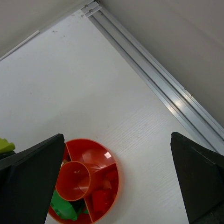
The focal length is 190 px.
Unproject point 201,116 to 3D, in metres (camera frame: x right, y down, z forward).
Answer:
(0.213, 0.012, 0.428)

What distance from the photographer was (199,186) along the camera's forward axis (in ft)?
0.294

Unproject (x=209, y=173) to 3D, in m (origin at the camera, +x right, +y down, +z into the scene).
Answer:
(0.043, 0.027, 0.079)

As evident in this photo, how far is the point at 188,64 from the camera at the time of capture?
40.2cm

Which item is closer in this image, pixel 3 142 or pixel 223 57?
pixel 3 142

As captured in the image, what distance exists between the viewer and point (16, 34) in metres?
0.590

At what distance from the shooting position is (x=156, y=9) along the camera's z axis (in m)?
0.391

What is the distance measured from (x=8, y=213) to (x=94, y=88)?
0.421 metres

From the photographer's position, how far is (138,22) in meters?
0.494

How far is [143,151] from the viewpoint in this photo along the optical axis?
1.345ft

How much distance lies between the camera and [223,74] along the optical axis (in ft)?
1.074

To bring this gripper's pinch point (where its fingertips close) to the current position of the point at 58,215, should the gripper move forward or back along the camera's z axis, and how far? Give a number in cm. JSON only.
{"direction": "forward", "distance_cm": 17.0}

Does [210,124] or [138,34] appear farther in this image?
[138,34]

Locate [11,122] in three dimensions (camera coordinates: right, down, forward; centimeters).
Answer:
(-26.7, 2.8, 50.6)

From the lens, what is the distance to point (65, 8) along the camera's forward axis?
608mm

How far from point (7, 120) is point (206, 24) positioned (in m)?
0.515

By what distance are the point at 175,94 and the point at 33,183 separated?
415 mm

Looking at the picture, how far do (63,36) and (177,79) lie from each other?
0.360 meters

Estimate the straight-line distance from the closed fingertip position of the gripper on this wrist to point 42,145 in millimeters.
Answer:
58

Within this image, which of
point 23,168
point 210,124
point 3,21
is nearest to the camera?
point 23,168

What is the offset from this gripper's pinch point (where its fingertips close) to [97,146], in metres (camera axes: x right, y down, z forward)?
(-0.033, 0.048, 0.219)

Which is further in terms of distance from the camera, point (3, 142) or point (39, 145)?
point (3, 142)

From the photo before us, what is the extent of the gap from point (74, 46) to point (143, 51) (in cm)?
20.2

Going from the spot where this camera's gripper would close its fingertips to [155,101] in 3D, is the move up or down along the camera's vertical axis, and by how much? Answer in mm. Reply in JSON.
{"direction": "up", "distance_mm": 47}

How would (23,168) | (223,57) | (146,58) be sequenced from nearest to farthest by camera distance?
(23,168), (223,57), (146,58)

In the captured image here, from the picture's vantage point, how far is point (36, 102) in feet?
1.677
